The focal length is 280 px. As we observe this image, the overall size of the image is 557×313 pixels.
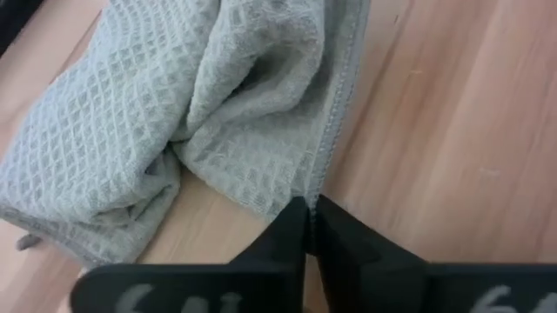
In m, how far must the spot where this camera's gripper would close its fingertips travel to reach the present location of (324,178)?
0.015

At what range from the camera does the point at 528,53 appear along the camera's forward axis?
10.6cm

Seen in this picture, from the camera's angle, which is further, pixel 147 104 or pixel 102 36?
pixel 102 36

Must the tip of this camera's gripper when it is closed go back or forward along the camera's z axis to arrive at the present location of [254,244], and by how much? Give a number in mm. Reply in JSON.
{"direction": "back", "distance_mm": 42}

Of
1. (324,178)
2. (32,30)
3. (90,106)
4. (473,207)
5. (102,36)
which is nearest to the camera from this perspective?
(473,207)

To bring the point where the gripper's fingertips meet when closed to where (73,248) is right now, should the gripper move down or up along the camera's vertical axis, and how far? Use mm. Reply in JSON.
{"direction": "down", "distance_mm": 23}

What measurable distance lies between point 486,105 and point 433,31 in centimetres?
4.1

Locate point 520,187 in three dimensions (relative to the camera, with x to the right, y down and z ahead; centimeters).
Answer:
(7.9, 0.9, 9.2)

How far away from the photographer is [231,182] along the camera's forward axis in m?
0.120

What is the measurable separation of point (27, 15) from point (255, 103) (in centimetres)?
29.0

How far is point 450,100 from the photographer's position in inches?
4.31

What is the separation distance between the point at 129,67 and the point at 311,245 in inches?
4.79

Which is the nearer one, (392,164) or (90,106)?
(392,164)

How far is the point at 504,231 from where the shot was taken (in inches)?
3.53

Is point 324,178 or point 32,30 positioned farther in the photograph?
point 32,30

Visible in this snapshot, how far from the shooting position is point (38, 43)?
9.46 inches

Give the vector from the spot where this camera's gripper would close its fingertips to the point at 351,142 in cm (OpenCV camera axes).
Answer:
(1.9, -2.6, 0.8)

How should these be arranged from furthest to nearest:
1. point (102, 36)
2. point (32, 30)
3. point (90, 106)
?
1. point (32, 30)
2. point (102, 36)
3. point (90, 106)

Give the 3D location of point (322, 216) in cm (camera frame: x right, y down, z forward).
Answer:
(1.3, 1.8, 8.8)

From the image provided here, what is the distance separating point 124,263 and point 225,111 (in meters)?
0.083

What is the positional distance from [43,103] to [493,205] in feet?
0.695

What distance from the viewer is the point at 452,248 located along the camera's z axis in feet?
0.305

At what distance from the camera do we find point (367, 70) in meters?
0.126

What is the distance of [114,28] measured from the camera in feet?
0.514

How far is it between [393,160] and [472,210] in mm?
31

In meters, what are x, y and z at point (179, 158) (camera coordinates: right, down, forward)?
(-0.049, 0.000, 0.135)

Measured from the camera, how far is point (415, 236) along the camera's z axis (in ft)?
0.321
